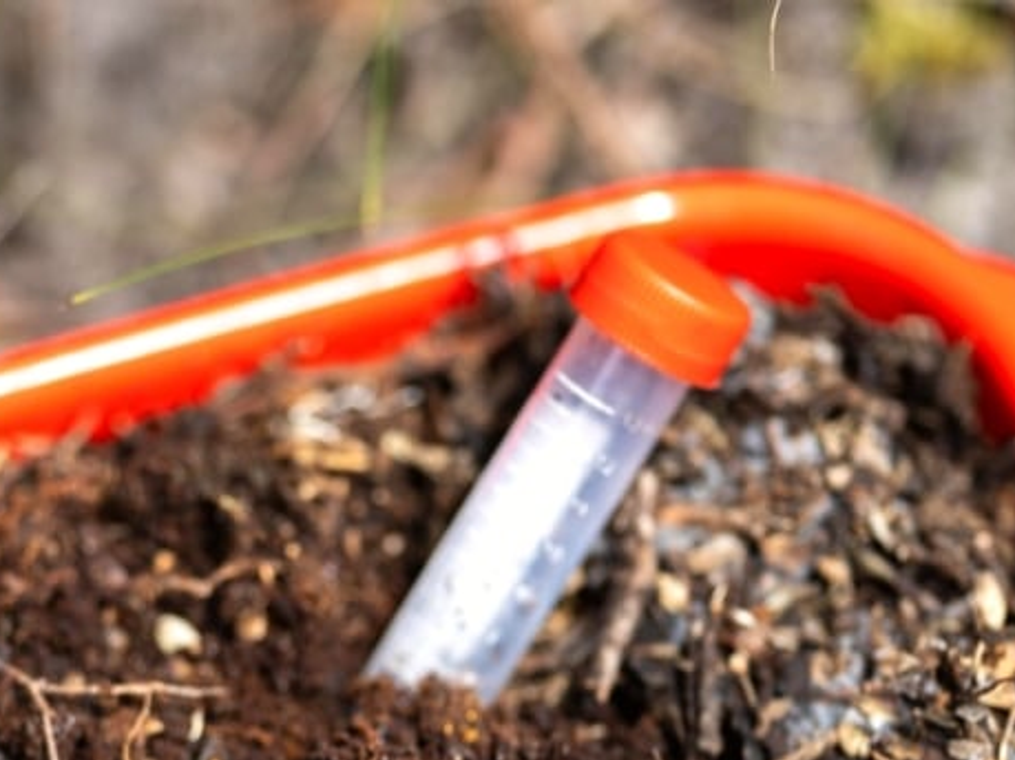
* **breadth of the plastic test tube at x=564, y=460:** 1.6 cm
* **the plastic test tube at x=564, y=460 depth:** 44.4 cm
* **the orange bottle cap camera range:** 42.9 cm
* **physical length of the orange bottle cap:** 2.1 cm
